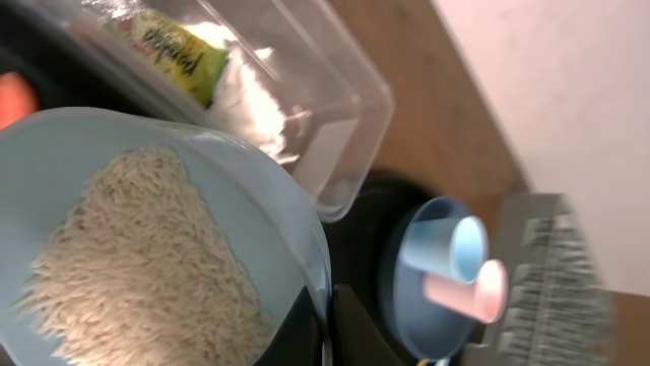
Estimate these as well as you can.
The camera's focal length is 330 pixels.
A string stretched from the surface at [544, 78] to the surface at [268, 50] would measure 492 millimetres.
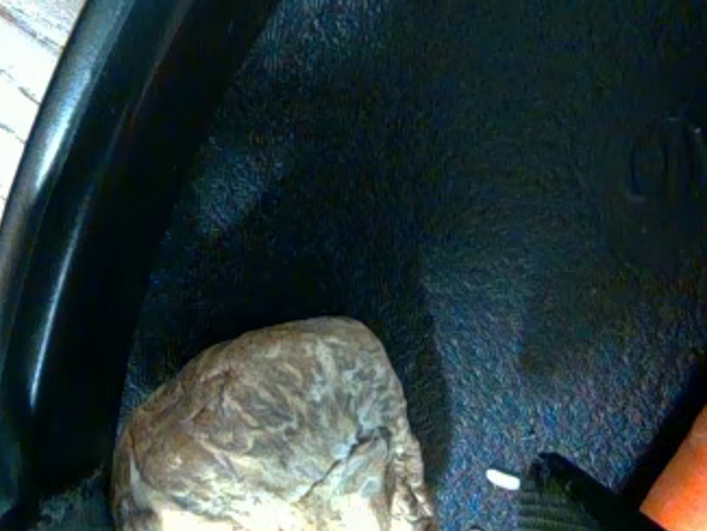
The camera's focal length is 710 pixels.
A string stretched from the surface at [466, 138] to the surface at [433, 338] would measure 30 millimetres.
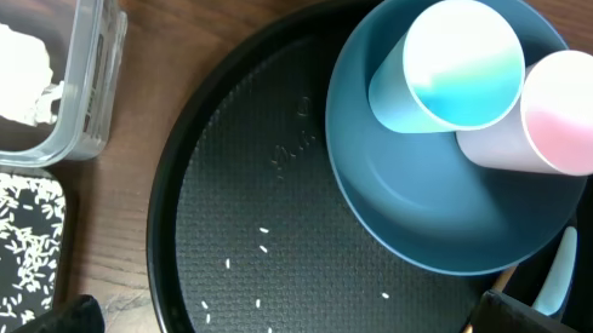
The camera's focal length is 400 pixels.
A string stretched from the surface at [118, 156] to the surface at [291, 139] would measure 123 millimetres.
